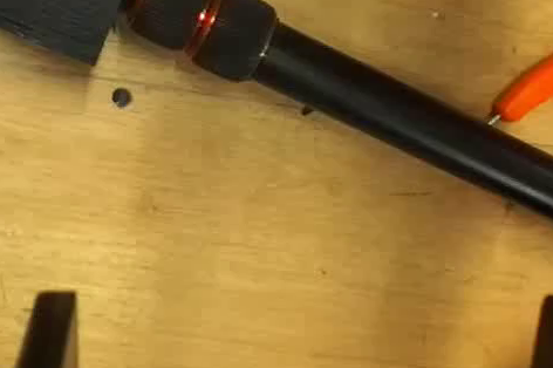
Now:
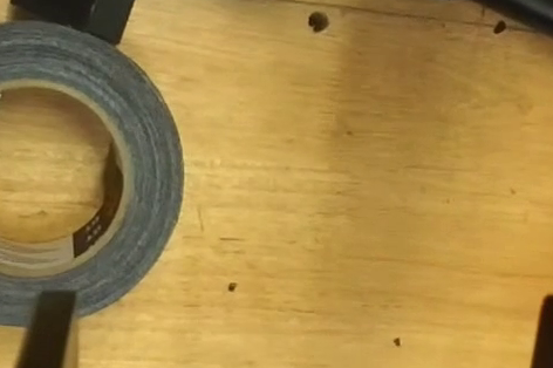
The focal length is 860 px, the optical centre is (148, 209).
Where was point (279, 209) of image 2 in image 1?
[83, 281]
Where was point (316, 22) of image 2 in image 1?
[120, 98]
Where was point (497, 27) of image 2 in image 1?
[304, 109]
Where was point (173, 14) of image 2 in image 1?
out of view
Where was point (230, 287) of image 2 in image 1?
hidden
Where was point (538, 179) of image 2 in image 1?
[350, 261]
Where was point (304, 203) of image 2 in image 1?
[109, 276]
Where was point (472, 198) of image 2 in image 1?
[283, 277]
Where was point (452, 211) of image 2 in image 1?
[262, 289]
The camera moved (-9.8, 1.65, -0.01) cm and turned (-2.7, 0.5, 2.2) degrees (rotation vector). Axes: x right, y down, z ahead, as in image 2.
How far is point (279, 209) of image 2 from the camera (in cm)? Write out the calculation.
In image 1: (83, 281)
Lens distortion: small
With the camera's turn undone = (83, 281) rotated by (2.7, -0.5, -2.2) degrees = (78, 243)
Shift in x = 78 - 279 = -201 px
Pixels from centre = 78 - 148 = -70 px
Depth = (focal length * move right - pixels from centre * move ahead) / shift = (860 * (-9.8) - (-70) * (-0.01)) / (-201) = (-8428 - 0.7) / (-201) = -8428.7 / (-201) = 41.9 cm
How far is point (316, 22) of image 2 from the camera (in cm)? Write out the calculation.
In image 1: (120, 98)
Lens distortion: small
With the camera's turn undone = (120, 98) rotated by (2.7, -0.5, -2.2) degrees = (107, 58)
Shift in x = 107 - 316 = -209 px
Pixels from centre = 107 - 148 = -41 px
Depth = (focal length * move right - pixels from centre * move ahead) / shift = (860 * (-9.8) - (-41) * (-0.01)) / (-209) = (-8428 - 0.41) / (-209) = -8428.41 / (-209) = 40.3 cm
